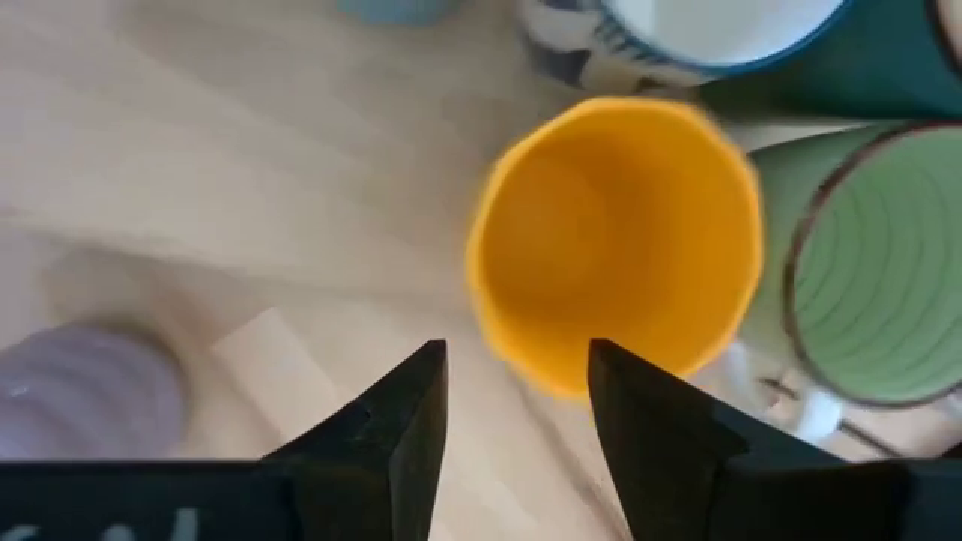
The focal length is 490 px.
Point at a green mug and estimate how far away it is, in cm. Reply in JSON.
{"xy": [853, 317], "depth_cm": 16.6}
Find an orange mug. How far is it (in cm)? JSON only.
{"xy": [617, 239], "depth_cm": 22.2}
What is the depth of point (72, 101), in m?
0.202
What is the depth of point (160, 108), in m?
0.208
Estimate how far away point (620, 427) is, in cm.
8.7
